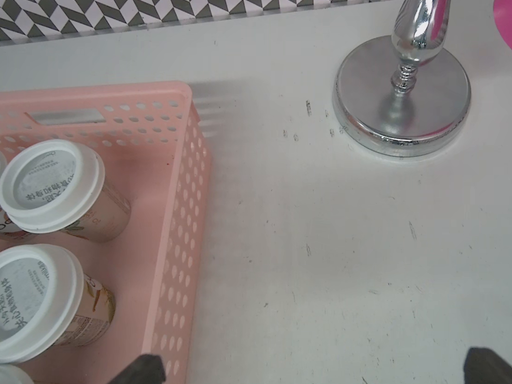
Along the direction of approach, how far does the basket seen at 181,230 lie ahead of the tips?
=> around 13.5 cm
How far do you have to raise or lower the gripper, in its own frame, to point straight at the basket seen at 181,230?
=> down by 5.0 cm
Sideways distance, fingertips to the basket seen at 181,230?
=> left by 8.7 cm
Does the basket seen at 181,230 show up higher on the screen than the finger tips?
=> yes
